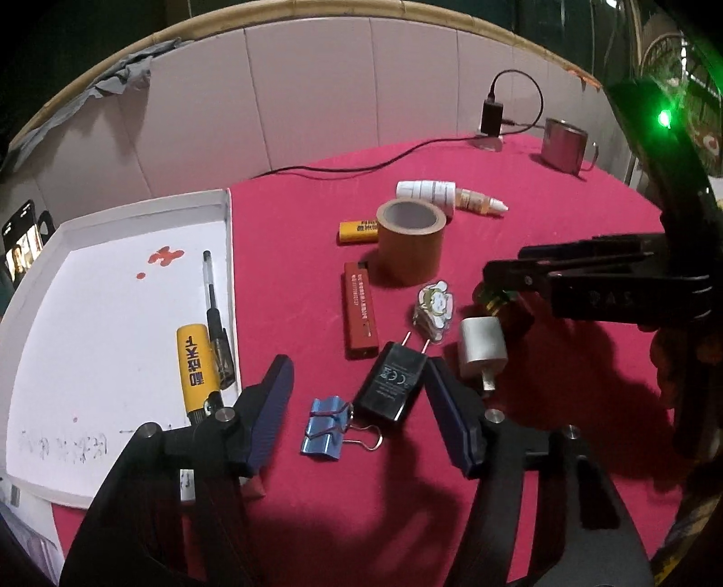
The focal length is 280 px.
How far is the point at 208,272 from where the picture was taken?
0.227 m

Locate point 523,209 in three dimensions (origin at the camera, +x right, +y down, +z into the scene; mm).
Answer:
(199, -104, 282)

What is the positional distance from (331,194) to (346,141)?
0.168 m

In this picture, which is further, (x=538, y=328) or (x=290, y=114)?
(x=290, y=114)

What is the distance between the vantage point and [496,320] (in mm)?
151

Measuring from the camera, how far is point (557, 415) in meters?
0.128

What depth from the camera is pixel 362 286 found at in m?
0.197

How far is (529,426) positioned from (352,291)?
0.147 metres

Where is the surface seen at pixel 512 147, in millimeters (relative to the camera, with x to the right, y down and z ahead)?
(316, -303, 447)

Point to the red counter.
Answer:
(587,207)

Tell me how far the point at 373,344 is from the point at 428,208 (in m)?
0.111

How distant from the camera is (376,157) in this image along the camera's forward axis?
0.408m

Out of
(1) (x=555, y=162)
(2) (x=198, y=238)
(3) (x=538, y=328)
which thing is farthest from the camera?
(1) (x=555, y=162)

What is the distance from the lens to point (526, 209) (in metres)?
0.282

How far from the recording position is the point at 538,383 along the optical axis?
0.145m

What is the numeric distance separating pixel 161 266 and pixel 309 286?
15.7cm

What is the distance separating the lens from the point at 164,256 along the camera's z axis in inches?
9.27
